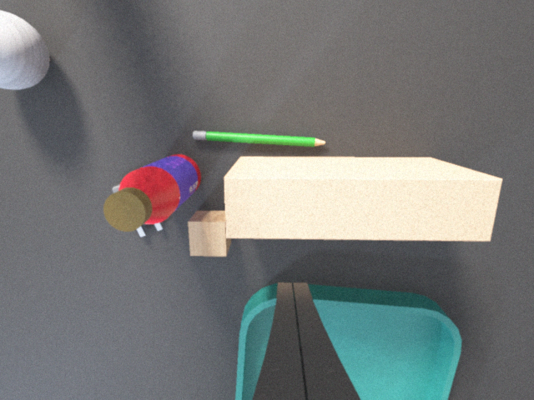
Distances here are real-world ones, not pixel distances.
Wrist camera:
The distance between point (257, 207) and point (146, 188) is 0.085 metres.
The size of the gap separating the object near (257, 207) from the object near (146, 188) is 0.045 metres.
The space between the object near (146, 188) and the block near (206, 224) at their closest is 0.020 metres.
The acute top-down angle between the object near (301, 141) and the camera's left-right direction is 3 degrees.
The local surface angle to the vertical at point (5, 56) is 52 degrees.
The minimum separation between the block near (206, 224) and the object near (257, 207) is 0.019 metres.
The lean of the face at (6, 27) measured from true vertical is 39 degrees.
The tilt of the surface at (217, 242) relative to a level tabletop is 0 degrees.
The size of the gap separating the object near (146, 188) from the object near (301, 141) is 0.021 metres.
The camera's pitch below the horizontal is 75 degrees.
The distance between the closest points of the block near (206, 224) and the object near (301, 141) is 0.079 metres.
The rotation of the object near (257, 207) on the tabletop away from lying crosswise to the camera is 0 degrees.
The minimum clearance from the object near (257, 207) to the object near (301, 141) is 0.012 metres.
